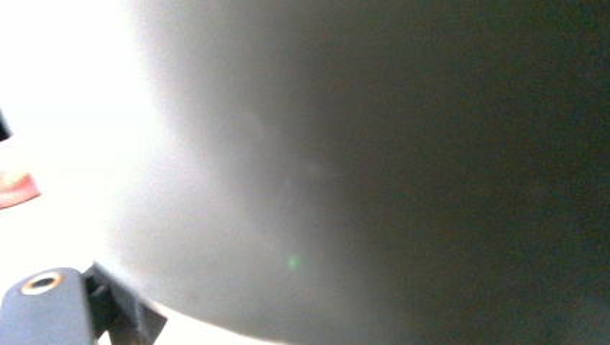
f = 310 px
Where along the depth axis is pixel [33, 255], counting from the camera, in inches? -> approximately 11.6 in
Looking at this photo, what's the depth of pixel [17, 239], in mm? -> approximately 315 mm
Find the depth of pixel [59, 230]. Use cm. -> approximately 32.7 cm
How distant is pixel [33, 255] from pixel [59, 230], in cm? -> approximately 3.7 cm
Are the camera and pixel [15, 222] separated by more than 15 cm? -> yes
